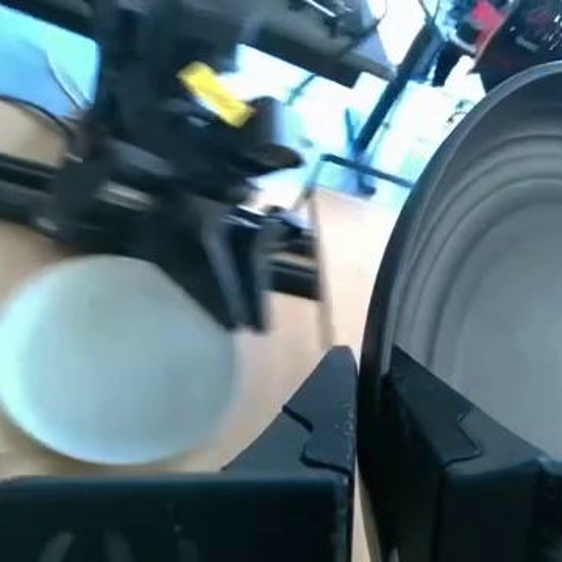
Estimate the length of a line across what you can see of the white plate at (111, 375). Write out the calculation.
True span: about 19.3 cm
Edges: (24, 287), (194, 446)
Span in the image = sqrt((194 - 24)^2 + (446 - 287)^2) = 233 px
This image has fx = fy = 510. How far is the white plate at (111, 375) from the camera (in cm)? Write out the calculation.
Depth = focal length * true span / span in the image = 510 * 19.3 / 233 = 42.2 cm
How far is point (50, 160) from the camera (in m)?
0.557
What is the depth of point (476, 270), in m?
0.142
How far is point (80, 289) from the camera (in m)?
0.457
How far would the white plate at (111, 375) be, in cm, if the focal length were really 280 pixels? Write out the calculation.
Depth = focal length * true span / span in the image = 280 * 19.3 / 233 = 23.2 cm
